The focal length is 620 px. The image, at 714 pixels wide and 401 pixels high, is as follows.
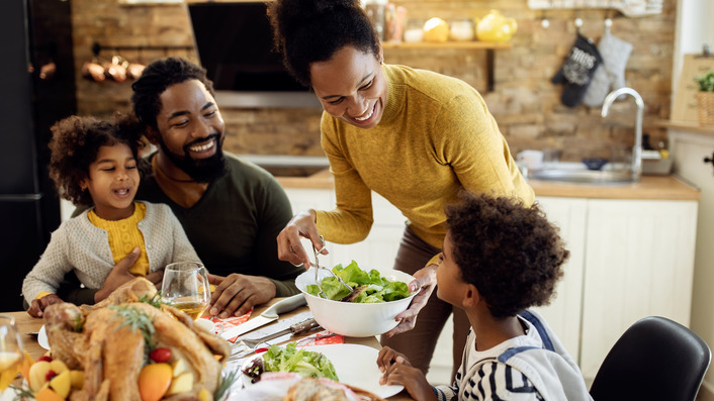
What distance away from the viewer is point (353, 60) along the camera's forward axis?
1294 mm

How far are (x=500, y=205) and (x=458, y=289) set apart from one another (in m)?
0.18

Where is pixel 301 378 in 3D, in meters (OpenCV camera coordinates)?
(-0.08, 0.24, 0.85)

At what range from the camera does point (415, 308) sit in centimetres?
127

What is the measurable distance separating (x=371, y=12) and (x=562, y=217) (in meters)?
1.36

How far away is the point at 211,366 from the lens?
0.80 meters

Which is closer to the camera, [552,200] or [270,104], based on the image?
[552,200]

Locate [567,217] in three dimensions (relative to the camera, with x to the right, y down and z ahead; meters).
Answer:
(0.93, 0.08, 2.70)

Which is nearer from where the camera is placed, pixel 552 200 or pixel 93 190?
pixel 93 190

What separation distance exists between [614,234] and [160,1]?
2677 millimetres

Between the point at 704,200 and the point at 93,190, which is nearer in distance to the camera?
the point at 93,190

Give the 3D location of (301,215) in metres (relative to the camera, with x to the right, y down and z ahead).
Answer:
(-0.13, 0.04, 1.50)

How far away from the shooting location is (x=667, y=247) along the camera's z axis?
2.64 metres

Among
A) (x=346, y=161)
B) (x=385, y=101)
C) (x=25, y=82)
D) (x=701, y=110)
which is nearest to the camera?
(x=385, y=101)

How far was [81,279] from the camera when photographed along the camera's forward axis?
1645 millimetres

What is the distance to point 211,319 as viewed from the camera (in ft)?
4.44

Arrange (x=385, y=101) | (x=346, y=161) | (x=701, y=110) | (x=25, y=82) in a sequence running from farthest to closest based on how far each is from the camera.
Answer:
(x=25, y=82) → (x=701, y=110) → (x=346, y=161) → (x=385, y=101)

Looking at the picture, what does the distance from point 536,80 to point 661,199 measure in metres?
0.97

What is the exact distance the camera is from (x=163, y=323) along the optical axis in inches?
31.5

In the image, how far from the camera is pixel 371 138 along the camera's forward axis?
1576mm

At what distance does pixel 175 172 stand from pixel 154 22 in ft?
6.34

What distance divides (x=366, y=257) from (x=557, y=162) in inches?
45.4

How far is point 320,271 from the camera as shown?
1341 mm
